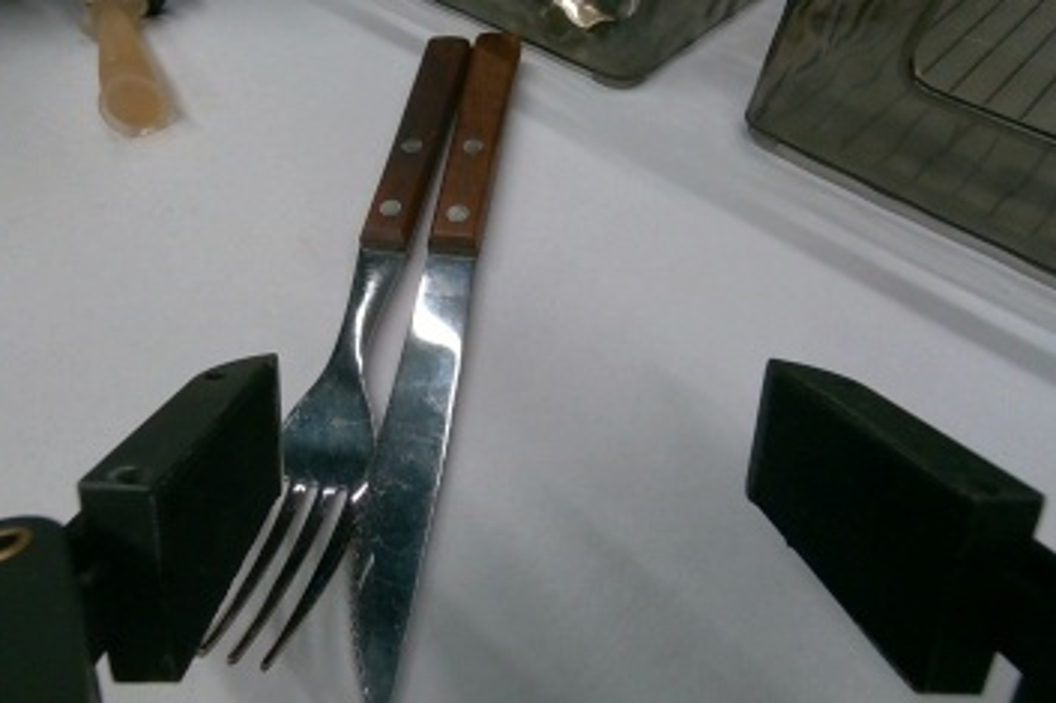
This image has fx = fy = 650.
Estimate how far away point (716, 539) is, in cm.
12.6
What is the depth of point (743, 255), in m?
0.170
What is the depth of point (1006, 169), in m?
0.153
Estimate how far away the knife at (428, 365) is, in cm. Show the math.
Physical size: about 1.3 cm
Edge pixels: (402, 360), (458, 372)
Size in pixels = sqrt((458 - 402)^2 + (372 - 360)^2) = 57 px
Depth = focal length * physical size / size in pixels = 650 * 1.3 / 57 = 14.8 cm
